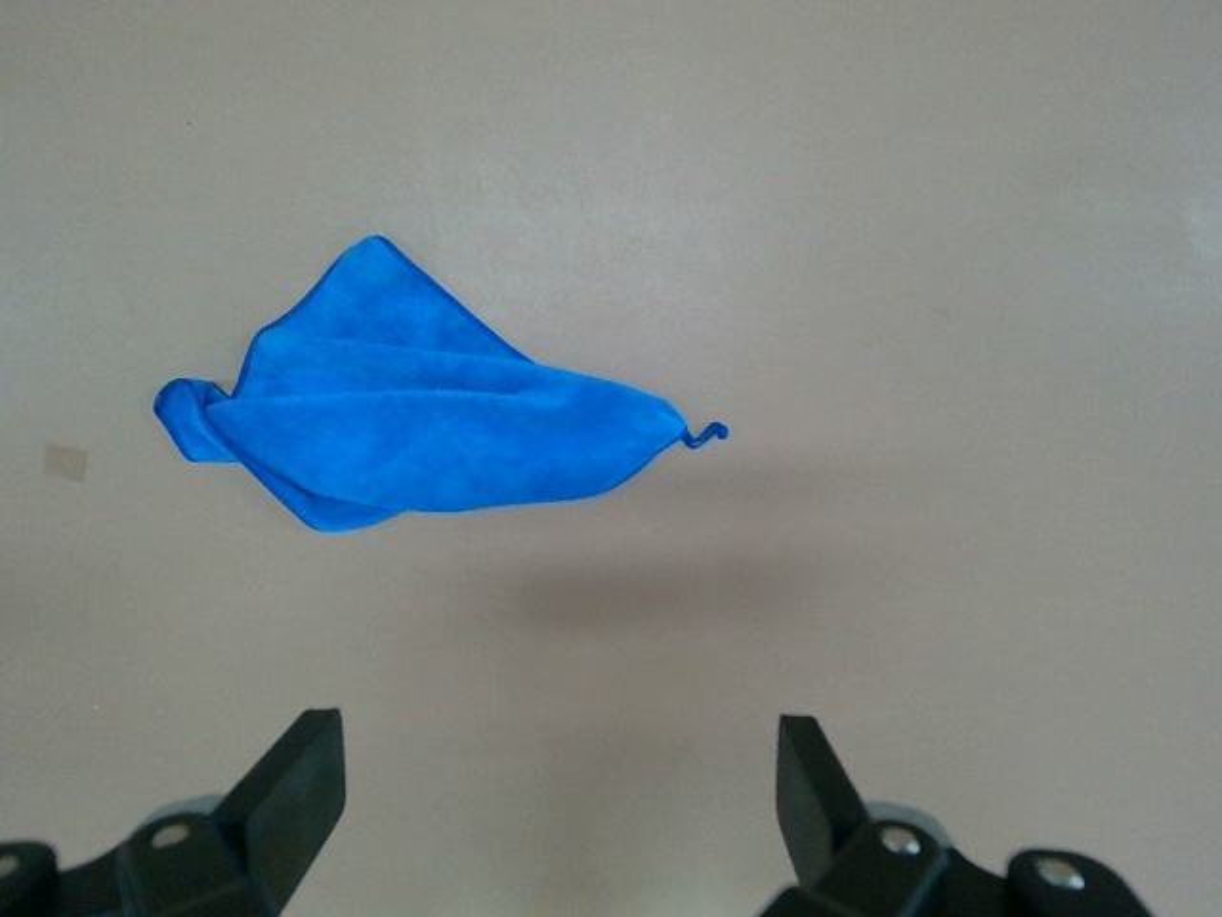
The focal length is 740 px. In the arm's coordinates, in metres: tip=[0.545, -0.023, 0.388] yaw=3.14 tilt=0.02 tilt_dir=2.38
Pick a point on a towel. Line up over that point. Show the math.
Towel: pixel (379, 405)
Spot straight below the gripper: (588, 474)
Error right in the picture: about -0.150 m
Error up in the picture: about 0.053 m
Picture right, in the arm's axes = (cos(yaw), sin(yaw)) = (cos(3.14), sin(3.14)) = (-1.000, 0.002)
Picture up, in the arm's axes = (-sin(yaw), cos(yaw)) = (-0.002, -1.000)
Move = error right * picture right + error up * picture up = -0.150 * (-1.000, 0.002) + 0.053 * (-0.002, -1.000) = (0.150, -0.053) m
Target = tip + move = (0.545, -0.023) + (0.150, -0.053) = (0.695, -0.076) m
Distance to move = sqrt(0.150^2 + (-0.053)^2) = 0.159 m
Already lined up (within 0.02 m)? 0.159 >= 0.02, so no
